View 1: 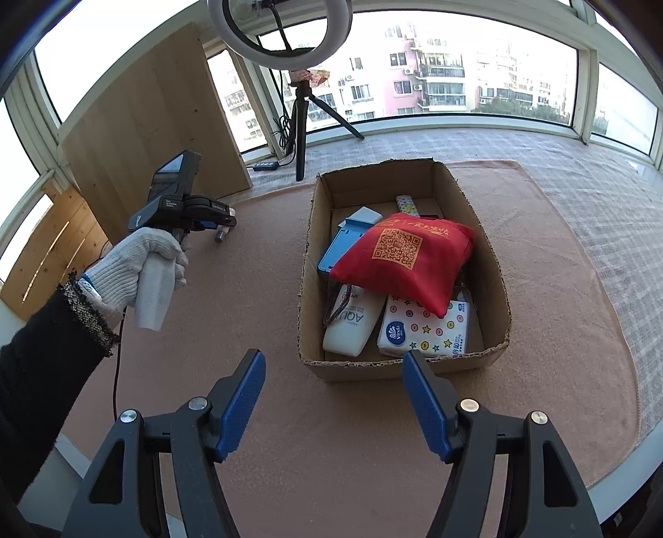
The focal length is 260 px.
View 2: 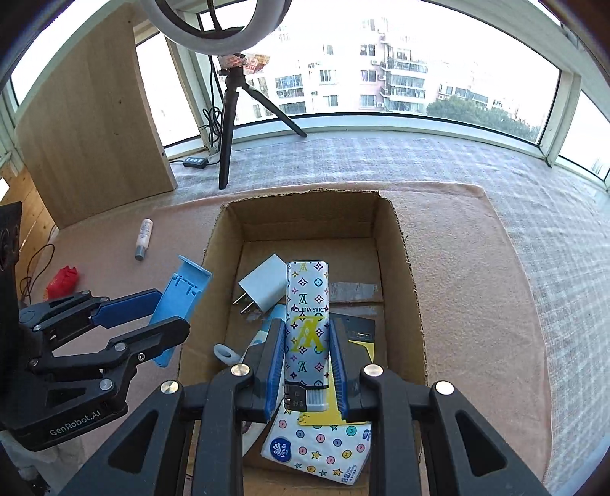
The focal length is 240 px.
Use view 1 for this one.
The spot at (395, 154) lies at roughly 0.45 m from the camera.
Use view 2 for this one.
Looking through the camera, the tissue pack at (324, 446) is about 0.13 m away.
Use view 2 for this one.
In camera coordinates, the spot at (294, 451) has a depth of 0.13 m.
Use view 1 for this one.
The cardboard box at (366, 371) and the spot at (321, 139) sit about 0.54 m from each other.
